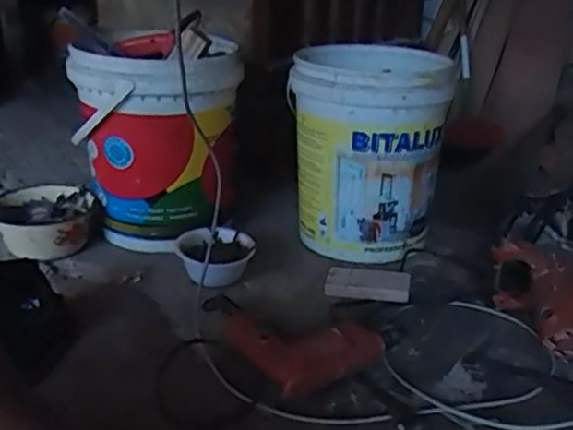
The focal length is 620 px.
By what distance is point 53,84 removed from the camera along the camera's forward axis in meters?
2.157

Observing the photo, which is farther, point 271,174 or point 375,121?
point 271,174

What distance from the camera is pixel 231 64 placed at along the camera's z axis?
1.143 m

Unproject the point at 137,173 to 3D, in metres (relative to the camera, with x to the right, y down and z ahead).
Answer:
(-0.262, -0.074, 1.131)

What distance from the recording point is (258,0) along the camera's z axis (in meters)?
1.309

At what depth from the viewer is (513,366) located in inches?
35.85

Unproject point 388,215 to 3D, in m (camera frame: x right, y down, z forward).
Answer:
(0.188, 0.001, 1.133)

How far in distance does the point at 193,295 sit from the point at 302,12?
26.88 inches

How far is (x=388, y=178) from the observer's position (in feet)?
3.599

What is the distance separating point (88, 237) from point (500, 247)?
0.762 meters

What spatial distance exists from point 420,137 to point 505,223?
8.32 inches

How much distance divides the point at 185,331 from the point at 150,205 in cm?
27.6

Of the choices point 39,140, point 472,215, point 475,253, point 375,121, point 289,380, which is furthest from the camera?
point 39,140

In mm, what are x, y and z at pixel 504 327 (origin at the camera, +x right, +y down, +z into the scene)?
(359, 185, 1002)

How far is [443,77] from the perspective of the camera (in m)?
1.036

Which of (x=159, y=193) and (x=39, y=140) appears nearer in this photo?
(x=159, y=193)

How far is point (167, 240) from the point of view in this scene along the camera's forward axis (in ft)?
3.970

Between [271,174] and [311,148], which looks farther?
[271,174]

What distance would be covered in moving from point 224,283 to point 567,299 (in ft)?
1.873

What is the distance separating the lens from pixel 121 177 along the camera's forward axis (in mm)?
1139

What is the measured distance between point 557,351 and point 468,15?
114.3 cm

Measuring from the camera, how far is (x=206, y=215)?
1.195 m

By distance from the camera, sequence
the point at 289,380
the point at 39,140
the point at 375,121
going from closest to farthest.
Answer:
the point at 289,380
the point at 375,121
the point at 39,140
